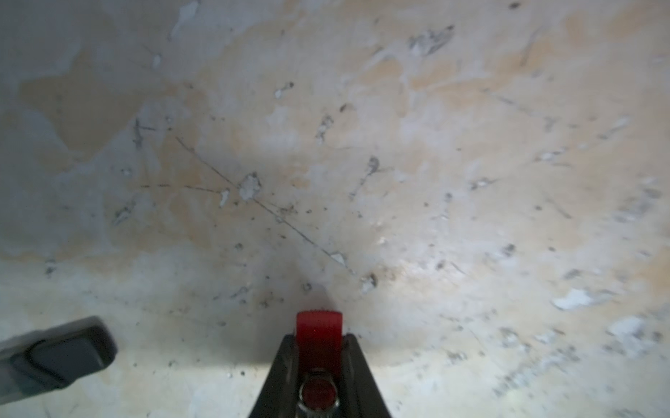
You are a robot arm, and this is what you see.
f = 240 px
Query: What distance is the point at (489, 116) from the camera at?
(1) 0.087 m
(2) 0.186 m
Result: 1
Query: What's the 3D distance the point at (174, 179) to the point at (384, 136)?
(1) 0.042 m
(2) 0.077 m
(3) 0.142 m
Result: 2
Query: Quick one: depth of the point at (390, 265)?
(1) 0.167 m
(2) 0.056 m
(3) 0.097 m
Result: 3
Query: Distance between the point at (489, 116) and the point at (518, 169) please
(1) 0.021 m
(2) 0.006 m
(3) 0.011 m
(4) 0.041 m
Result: 1
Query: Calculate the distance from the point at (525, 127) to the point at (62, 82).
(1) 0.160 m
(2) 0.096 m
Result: 1
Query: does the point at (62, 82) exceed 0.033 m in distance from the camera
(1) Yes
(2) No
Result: 1
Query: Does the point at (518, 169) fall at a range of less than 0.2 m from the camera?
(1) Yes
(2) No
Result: 1
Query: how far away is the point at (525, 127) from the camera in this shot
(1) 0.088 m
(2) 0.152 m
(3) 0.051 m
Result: 1
